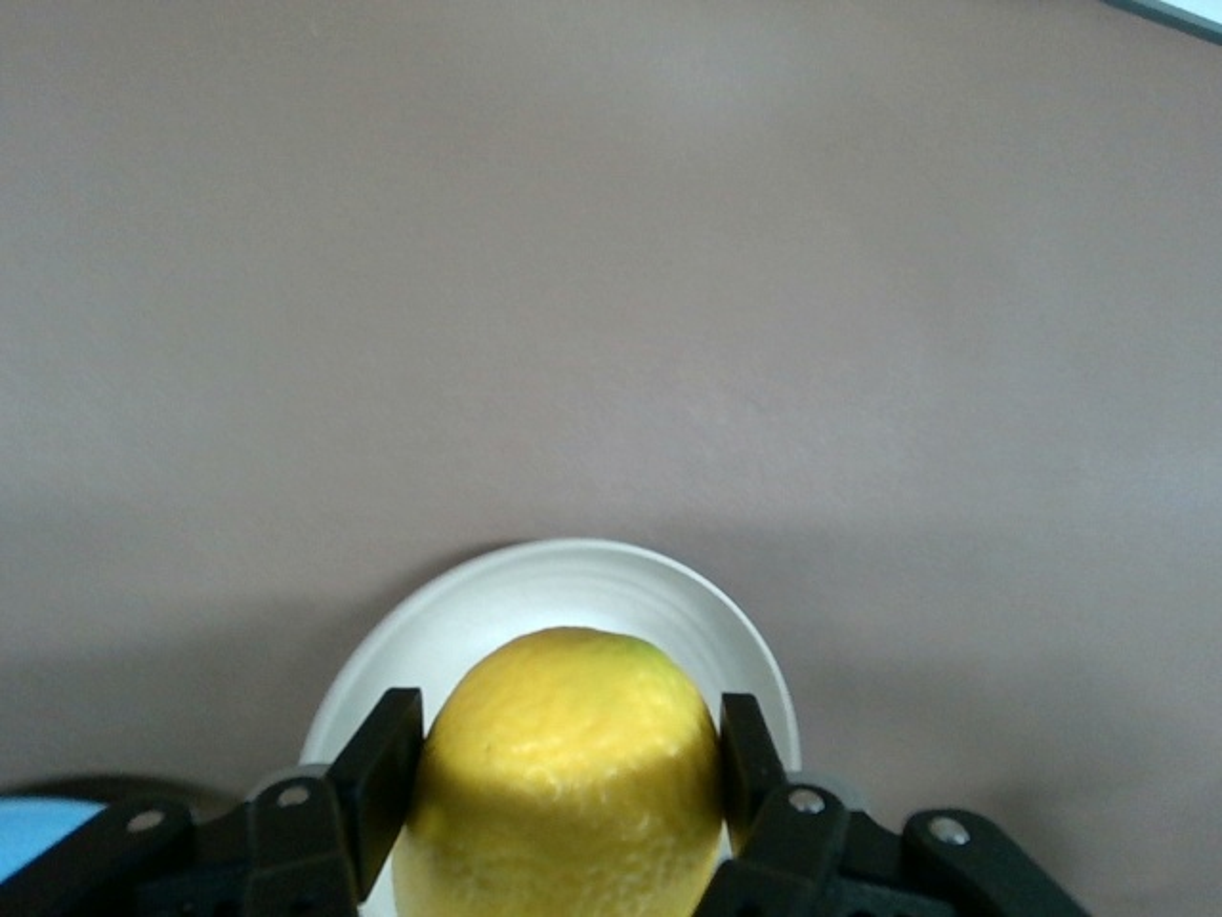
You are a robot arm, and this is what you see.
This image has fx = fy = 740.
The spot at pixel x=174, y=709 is 0 centimeters above the tabletop.
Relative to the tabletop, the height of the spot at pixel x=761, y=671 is 2 centimeters.
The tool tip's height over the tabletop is 14 centimeters.
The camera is 31 centimeters above the tabletop.
